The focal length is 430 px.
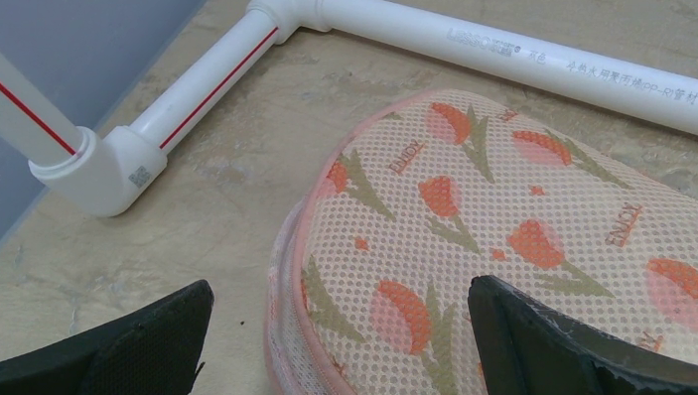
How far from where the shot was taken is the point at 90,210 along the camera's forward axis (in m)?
0.232

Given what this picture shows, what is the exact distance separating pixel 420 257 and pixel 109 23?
315mm

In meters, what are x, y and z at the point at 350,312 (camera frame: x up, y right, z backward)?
(-0.041, 0.001, -0.152)

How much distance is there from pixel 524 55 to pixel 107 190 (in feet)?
0.772

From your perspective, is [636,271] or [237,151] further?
[237,151]

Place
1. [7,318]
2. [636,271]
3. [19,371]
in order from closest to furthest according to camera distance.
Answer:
[19,371] → [636,271] → [7,318]

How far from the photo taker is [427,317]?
0.150 m

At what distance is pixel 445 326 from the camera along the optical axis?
0.483 feet

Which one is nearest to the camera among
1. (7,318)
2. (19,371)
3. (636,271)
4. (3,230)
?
(19,371)

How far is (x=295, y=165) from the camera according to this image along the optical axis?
0.815 ft

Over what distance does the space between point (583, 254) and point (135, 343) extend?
0.151m

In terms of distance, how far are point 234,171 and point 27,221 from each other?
0.411 ft

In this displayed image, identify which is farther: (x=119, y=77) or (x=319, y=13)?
(x=119, y=77)

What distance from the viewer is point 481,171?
0.626 feet

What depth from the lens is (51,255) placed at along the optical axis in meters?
0.239

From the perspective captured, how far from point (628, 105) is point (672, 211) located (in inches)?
3.13

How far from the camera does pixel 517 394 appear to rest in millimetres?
110

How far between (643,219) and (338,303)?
123 mm

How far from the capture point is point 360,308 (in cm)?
15.3

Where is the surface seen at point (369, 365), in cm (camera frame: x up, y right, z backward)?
(-5.6, 0.7, -13.9)

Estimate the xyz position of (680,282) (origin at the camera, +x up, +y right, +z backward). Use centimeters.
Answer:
(-3.0, 11.7, -14.2)

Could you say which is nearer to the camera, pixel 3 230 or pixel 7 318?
pixel 7 318

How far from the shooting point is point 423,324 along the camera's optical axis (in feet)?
0.484
